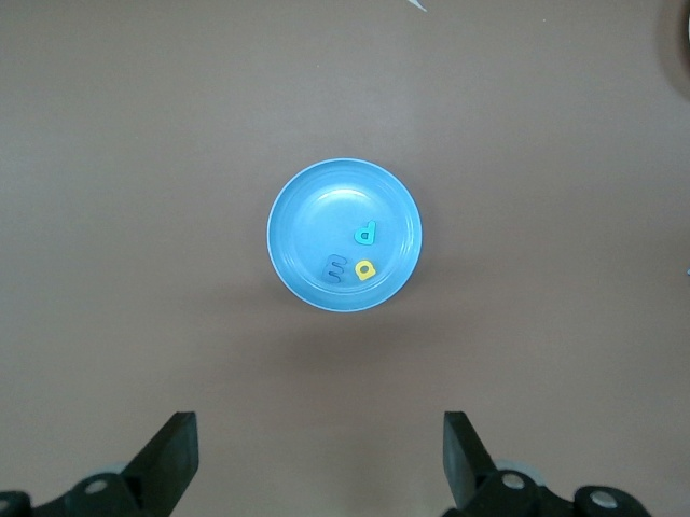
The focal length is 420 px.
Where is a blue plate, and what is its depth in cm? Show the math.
Position in the image: (322, 204)
Edge pixels: (266, 235), (422, 235)
Span in the image = 422 - 266 = 156 px
True span ≈ 19.9 cm
Distance = focal length * true span / span in the image = 420 * 19.9 / 156 = 53.6 cm
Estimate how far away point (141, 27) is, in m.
0.515
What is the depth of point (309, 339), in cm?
58.4
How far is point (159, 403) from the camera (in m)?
0.600
